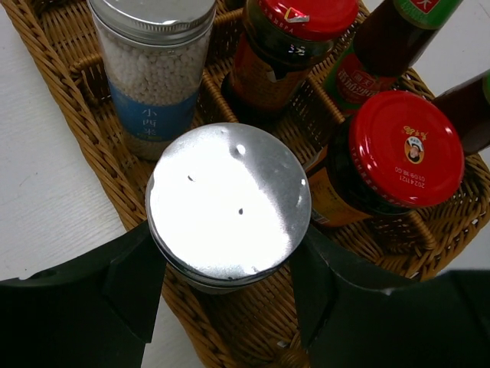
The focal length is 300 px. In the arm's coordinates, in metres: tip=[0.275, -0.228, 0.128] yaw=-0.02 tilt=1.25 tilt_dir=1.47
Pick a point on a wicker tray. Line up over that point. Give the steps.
Wicker tray: pixel (235, 330)
Where the gripper would land: (228, 220)
Gap right in the picture: about 0.030 m
Gap up in the picture: about -0.060 m
Picture right, in the arm's axes = (cos(yaw), sin(yaw)) = (cos(-0.02), sin(-0.02)) = (1.000, -0.020)
Picture up, in the arm's axes = (-sin(yaw), cos(yaw)) = (0.020, 1.000)
Move = gap right * picture right + gap up * picture up = 0.030 * (1.000, -0.020) + (-0.060) * (0.020, 1.000) = (0.029, -0.061) m
Goal = tip + move = (0.275, -0.228) + (0.029, -0.061) = (0.304, -0.289) m
Distance to move = sqrt(0.029^2 + (-0.061)^2) = 0.068 m
Already lined up (within 0.02 m)? 0.068 >= 0.02, so no
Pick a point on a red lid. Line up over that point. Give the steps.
Red lid: pixel (406, 145)
Where the gripper would land: (228, 220)
Gap right in the picture: about 0.086 m
Gap up in the picture: about 0.038 m
Picture right, in the arm's axes = (cos(yaw), sin(yaw)) = (cos(-0.02), sin(-0.02)) = (1.000, -0.020)
Picture up, in the arm's axes = (-sin(yaw), cos(yaw)) = (0.020, 1.000)
Move = gap right * picture right + gap up * picture up = 0.086 * (1.000, -0.020) + 0.038 * (0.020, 1.000) = (0.087, 0.036) m
Goal = tip + move = (0.275, -0.228) + (0.087, 0.036) = (0.362, -0.192) m
Distance to move = sqrt(0.087^2 + 0.036^2) = 0.094 m
Already lined up (within 0.02 m)? 0.094 >= 0.02, so no
